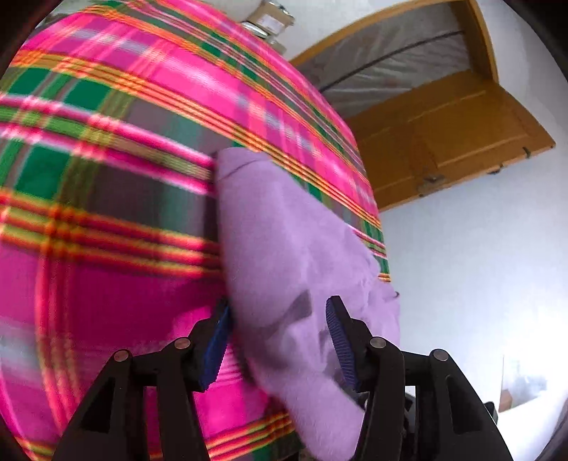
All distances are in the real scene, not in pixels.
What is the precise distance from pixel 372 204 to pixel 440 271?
0.913 metres

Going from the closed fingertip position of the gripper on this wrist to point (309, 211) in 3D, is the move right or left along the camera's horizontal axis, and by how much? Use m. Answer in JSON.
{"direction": "right", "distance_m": 0.023}

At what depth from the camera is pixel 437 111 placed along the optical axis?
1.066 m

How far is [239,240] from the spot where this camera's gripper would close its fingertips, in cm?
4.7

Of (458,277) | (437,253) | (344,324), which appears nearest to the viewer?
(344,324)

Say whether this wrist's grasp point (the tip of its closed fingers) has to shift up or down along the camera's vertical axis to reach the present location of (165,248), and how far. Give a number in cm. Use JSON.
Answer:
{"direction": "up", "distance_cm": 3.2}

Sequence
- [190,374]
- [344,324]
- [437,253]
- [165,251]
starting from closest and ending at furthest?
1. [190,374]
2. [344,324]
3. [165,251]
4. [437,253]

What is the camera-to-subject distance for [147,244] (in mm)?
118

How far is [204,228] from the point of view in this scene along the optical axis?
0.154 metres

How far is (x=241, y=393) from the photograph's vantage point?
5.19 inches

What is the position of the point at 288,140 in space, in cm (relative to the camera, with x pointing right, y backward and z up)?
(0.8, -29.2, 14.9)

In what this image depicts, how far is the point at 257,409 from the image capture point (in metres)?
0.136

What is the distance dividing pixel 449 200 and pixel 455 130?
0.481m

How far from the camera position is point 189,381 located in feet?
0.209

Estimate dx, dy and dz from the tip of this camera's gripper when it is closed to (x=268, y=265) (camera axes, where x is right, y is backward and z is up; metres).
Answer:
(-0.009, -0.008, 0.021)

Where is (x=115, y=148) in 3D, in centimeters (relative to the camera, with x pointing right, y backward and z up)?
(-11.7, -10.8, 6.7)

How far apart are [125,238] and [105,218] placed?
0.062 feet

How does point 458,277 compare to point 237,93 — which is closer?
point 237,93

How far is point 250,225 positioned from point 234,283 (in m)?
0.039

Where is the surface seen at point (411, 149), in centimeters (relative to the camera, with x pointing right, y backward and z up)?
(83.9, -115.6, 61.3)

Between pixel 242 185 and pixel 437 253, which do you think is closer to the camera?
pixel 242 185

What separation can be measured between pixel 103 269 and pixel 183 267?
5.5cm

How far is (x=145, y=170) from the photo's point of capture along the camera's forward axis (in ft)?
0.413

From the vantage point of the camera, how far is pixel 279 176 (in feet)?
0.551

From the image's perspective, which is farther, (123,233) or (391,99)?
(391,99)

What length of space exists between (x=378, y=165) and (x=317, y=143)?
1160mm

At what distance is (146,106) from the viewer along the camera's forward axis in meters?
0.131
